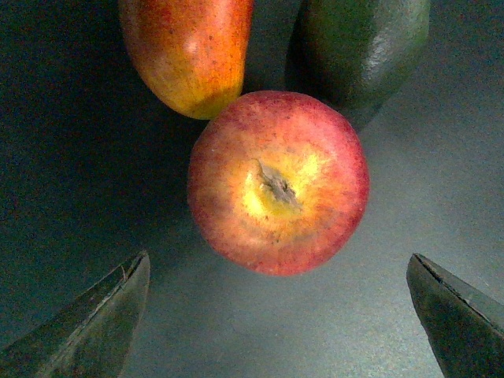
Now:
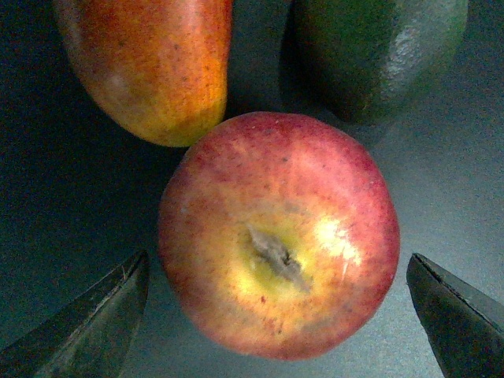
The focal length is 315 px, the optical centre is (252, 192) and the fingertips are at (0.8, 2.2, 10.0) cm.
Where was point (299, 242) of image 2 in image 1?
[295, 175]
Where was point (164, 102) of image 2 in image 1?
[197, 79]
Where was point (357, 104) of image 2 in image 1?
[344, 89]
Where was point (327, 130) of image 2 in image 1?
[319, 104]
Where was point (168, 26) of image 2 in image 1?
[206, 21]
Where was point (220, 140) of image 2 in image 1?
[241, 104]
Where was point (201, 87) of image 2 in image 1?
[225, 70]
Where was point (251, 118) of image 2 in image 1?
[264, 93]
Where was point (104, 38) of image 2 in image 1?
[158, 27]
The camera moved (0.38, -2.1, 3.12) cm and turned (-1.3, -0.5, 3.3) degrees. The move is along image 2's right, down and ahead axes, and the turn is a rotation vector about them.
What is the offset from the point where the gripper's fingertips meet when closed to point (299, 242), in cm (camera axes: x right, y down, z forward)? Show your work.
Same point in image 1: (295, 175)
Lens distortion: small
Corrected for the turn = (295, 175) rotated by (1.3, 0.5, -3.3) degrees = (297, 165)
Shift in y = 165 - 242 = -77 px
Pixels from centre = 165 - 192 = -27 px
Depth = (focal length · move down - pixels from centre · move ahead) / shift = (315 · (-2.1) - (-27) · 3.12) / (-77) = (-661.5 - (-84.24)) / (-77) = -577.26 / (-77) = 7.5 cm
Right of the camera = (x - centre x) · depth / focal length = (299 - 252) · 7.5 / 315 = 1.1 cm
Down from the camera = (y - centre y) · depth / focal length = (242 - 192) · 7.5 / 315 = 1.2 cm
From the fingertips = (right, down, depth) - fingertips = (1.1, 1.2, 7.5) - (0.8, 2.2, 10.0) = (0.3, -1.0, -2.5) cm
If I closed now, would that point be between the fingertips? no
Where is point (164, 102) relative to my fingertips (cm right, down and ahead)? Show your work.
Same point in image 1: (197, 79)
Lens distortion: small
Corrected for the turn = (197, 79) rotated by (1.3, 0.5, -3.3) degrees = (193, 74)
Shift in x = 193 - 164 = 29 px
Pixels from centre = 193 - 252 = -59 px
Depth = (focal length · move right - pixels from centre · move ahead) / shift = (315 · 0.38 - (-59) · 3.12) / 29 = (119.7 - (-184.08)) / 29 = 303.78 / 29 = 10.5 cm
Right of the camera = (x - centre x) · depth / focal length = (164 - 252) · 10.5 / 315 = -2.9 cm
Down from the camera = (y - centre y) · depth / focal length = (102 - 192) · 10.5 / 315 = -3.0 cm
From the fingertips = (right, down, depth) - fingertips = (-2.9, -3.0, 10.5) - (0.8, 2.2, 10.0) = (-3.7, -5.2, 0.5) cm
If I closed now, would that point be between the fingertips? no
